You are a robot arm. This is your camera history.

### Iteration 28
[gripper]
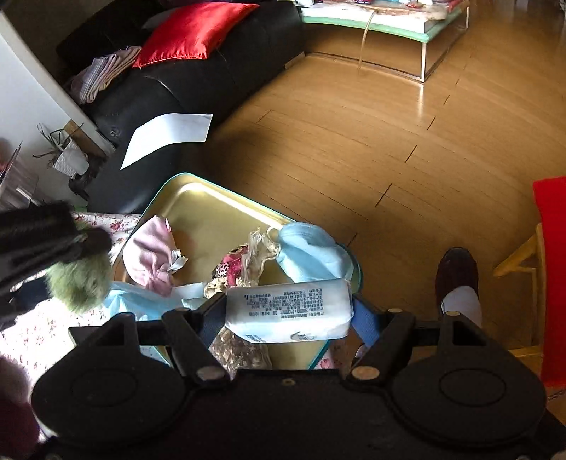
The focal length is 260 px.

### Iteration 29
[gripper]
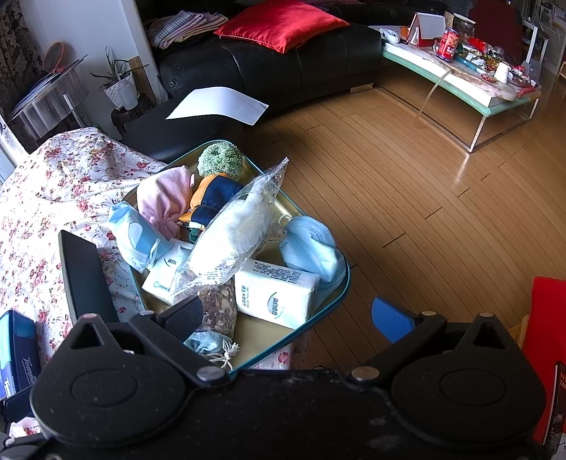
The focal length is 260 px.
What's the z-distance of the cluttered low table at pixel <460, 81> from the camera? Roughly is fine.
Somewhere near 72 cm.
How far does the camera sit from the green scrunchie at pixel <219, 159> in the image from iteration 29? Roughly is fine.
It's about 31 cm away.
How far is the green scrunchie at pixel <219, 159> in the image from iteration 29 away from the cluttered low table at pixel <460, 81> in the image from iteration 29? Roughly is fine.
Best guess: 97 cm.
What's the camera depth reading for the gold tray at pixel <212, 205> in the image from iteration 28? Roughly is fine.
Its depth is about 34 cm.
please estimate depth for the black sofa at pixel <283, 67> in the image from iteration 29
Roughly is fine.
83 cm.
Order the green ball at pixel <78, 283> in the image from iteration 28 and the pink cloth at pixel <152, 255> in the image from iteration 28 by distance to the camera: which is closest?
The green ball is closer.
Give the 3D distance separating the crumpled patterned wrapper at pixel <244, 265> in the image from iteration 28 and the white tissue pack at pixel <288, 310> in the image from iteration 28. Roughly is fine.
About 13 cm, straight-line.
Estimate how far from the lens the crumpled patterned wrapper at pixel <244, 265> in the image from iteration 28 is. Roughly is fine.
Estimated at 24 cm.
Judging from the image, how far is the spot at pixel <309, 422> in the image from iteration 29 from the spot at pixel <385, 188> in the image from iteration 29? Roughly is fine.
84 cm or so.
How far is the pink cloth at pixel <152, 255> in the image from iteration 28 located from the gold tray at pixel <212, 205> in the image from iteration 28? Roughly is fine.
approx 10 cm
